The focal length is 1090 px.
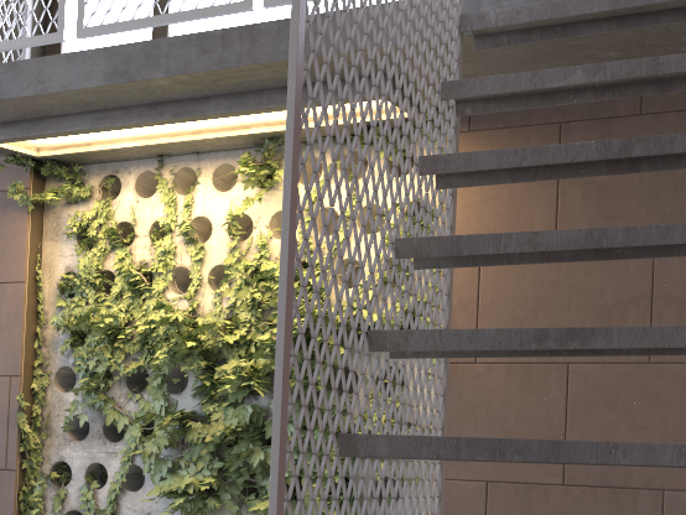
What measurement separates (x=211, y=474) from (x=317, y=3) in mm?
3149

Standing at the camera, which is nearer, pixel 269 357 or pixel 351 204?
pixel 351 204

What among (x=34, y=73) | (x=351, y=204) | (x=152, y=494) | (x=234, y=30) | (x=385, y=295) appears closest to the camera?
(x=351, y=204)

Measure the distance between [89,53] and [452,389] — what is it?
2.10 metres

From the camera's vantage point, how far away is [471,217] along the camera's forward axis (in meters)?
4.83

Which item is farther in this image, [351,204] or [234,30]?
[234,30]

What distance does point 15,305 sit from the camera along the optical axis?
5727mm

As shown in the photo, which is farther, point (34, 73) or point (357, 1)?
point (357, 1)

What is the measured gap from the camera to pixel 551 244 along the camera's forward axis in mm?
3077

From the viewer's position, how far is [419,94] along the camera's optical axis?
352 cm

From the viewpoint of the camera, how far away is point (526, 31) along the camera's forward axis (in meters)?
4.01

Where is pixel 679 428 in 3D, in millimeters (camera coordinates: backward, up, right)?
(-4332, -676, 1318)

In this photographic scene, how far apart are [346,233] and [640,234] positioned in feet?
2.55

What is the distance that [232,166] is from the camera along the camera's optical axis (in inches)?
221

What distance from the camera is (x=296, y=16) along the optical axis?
2.67 metres

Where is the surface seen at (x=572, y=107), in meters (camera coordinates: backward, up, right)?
(-4.76, 0.60, 0.94)

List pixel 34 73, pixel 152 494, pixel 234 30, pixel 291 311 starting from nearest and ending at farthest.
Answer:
1. pixel 291 311
2. pixel 234 30
3. pixel 34 73
4. pixel 152 494

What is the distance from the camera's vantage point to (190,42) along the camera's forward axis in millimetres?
4556

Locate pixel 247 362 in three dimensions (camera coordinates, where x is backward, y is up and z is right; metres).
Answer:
(-5.27, -0.50, -0.47)

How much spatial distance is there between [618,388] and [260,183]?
2038mm

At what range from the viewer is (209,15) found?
14.9 feet

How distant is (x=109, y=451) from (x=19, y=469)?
0.52m

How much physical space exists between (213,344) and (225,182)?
901 mm
